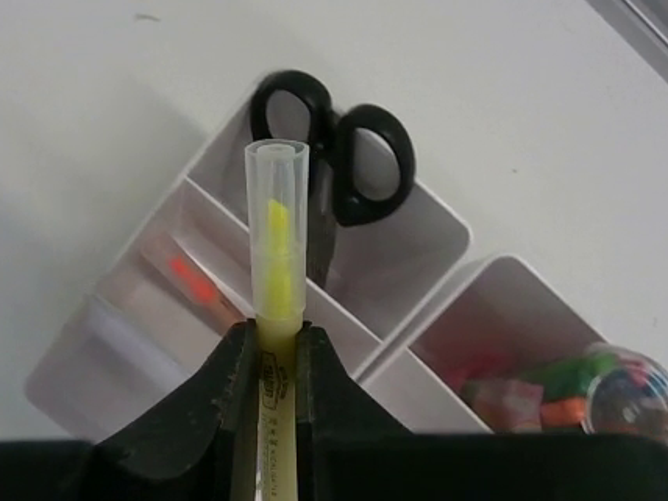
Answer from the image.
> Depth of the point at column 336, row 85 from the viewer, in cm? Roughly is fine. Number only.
36
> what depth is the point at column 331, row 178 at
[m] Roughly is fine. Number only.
0.23
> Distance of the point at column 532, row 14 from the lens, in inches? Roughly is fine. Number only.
16
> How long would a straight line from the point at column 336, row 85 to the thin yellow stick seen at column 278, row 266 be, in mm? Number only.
250
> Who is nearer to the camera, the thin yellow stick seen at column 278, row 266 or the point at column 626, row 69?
thin yellow stick seen at column 278, row 266
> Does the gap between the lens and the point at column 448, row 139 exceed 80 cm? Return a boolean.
false
